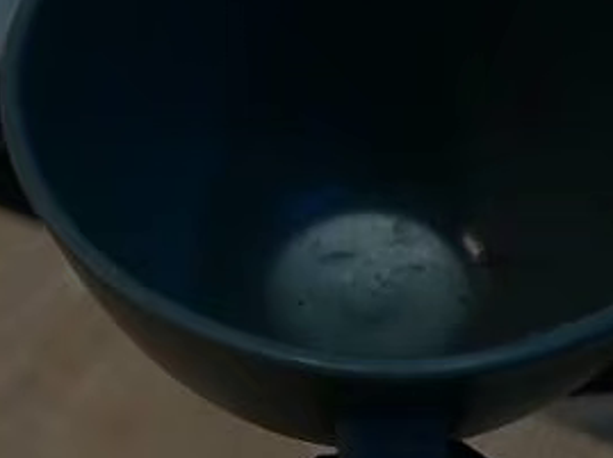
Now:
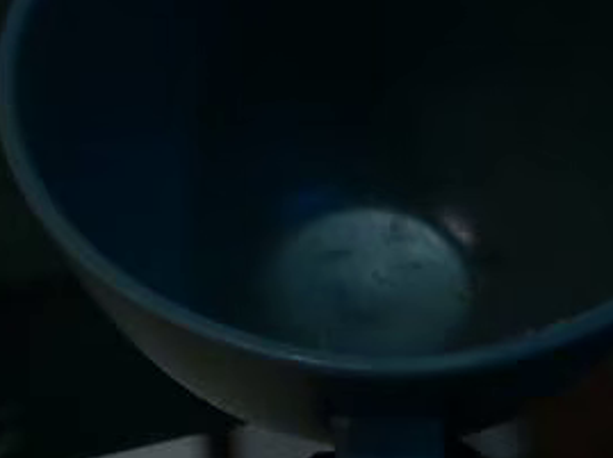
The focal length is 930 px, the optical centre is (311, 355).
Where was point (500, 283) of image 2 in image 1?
moved
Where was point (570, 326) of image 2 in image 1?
on the gripper
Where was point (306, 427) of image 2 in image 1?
on the gripper
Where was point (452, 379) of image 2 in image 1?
on the gripper
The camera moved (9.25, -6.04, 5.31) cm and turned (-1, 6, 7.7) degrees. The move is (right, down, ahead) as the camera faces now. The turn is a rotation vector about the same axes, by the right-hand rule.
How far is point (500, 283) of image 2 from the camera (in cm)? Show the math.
Match in image 1: it moved, so can't triangulate
Depth by eye ≈ 16.2 cm
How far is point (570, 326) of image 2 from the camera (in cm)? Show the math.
Match in image 1: it moves with the camera, so can't triangulate
Depth by eye ≈ 8.4 cm
